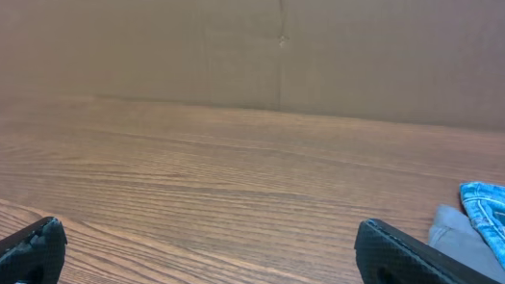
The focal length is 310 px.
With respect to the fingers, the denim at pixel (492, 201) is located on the right.
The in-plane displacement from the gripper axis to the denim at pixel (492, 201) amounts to 0.301 m right and 0.146 m down.
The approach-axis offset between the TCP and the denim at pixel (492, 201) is 0.196 m.
